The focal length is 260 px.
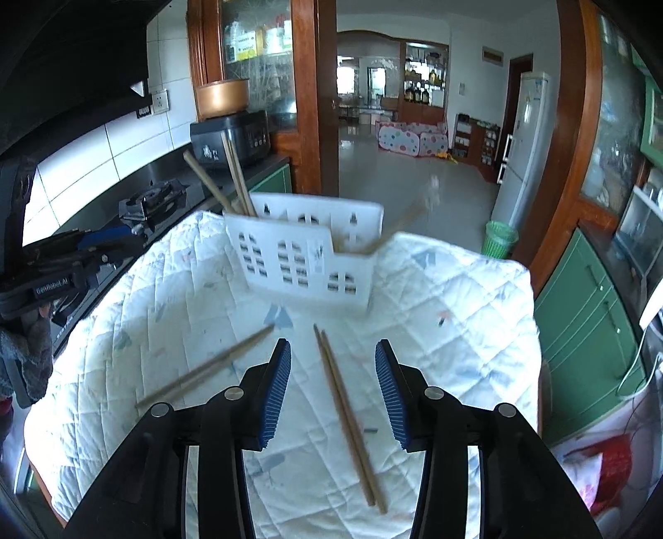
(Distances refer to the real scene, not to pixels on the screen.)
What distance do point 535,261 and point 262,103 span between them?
1.497m

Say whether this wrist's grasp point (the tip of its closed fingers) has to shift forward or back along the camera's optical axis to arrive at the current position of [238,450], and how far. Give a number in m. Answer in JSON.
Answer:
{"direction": "back", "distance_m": 0.074}

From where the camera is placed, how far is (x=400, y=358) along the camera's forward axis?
0.305 m

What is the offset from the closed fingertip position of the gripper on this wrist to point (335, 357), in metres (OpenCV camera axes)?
(0.005, 0.058, 0.181)

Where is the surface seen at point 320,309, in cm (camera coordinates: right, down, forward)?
(-1.5, 3.7, 35.7)

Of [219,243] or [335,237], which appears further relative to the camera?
[219,243]

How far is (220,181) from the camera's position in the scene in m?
0.822

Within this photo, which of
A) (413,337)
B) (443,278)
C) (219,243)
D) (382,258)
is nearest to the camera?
(413,337)

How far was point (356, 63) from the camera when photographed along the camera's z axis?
11.478 ft

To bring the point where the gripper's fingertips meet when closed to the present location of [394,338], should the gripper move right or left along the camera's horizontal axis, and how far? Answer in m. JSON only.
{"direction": "right", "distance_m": 0.084}

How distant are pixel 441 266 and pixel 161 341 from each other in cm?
47.1

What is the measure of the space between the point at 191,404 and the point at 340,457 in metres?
0.190

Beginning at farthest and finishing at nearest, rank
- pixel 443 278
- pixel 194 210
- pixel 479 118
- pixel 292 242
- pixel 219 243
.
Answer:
pixel 479 118, pixel 194 210, pixel 219 243, pixel 443 278, pixel 292 242

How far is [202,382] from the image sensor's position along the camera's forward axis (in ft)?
0.921

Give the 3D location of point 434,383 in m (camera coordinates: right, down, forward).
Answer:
(0.127, 0.123, 0.276)

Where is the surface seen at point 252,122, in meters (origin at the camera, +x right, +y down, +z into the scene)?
(-0.294, -0.607, 0.798)

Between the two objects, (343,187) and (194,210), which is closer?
(194,210)

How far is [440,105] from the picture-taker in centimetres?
340.0

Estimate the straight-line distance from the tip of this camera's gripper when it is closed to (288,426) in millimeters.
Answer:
176

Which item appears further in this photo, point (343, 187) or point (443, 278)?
point (343, 187)

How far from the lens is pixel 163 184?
0.742 m

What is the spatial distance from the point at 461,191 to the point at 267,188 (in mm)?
2491

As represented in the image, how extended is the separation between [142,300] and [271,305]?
26.4 cm

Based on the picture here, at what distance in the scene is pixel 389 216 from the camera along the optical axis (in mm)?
2077

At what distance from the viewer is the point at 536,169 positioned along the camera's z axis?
3.857 feet

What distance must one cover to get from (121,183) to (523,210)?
2365mm

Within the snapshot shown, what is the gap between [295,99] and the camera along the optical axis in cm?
85.6
